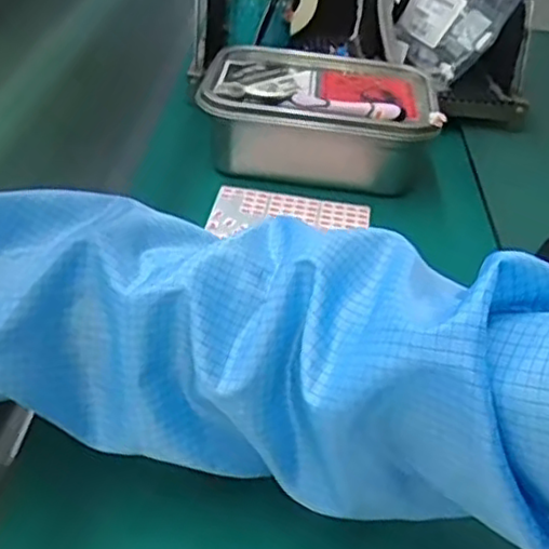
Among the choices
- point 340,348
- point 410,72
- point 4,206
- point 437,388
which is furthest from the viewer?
point 410,72

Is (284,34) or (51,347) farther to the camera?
(284,34)

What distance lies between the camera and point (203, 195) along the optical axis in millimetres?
748

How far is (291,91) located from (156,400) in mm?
422

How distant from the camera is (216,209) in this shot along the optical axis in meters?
0.693

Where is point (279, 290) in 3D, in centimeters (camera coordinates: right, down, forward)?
(0.2, 0.7, 34.9)

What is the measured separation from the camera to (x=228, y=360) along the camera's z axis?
35.7cm

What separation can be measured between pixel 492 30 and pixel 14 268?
664 millimetres

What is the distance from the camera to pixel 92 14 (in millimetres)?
1353

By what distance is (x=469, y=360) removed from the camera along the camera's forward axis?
27.5 centimetres

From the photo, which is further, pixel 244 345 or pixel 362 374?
pixel 244 345

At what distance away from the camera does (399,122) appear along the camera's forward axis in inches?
27.10

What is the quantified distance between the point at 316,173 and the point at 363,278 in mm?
390

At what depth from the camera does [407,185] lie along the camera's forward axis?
28.64 inches

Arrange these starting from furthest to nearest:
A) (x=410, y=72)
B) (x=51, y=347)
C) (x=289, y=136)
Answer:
1. (x=410, y=72)
2. (x=289, y=136)
3. (x=51, y=347)

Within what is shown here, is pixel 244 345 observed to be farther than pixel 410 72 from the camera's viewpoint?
No

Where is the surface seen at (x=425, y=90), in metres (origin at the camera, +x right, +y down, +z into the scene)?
(0.165, -0.202, 0.782)

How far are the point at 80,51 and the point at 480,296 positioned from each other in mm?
640

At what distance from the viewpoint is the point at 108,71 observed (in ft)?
2.574

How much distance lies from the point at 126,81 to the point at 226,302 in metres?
0.497

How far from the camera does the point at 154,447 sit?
387 mm

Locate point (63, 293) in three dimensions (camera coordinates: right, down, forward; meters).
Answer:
(-0.107, 0.009, 0.372)

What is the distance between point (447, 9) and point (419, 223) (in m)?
0.302
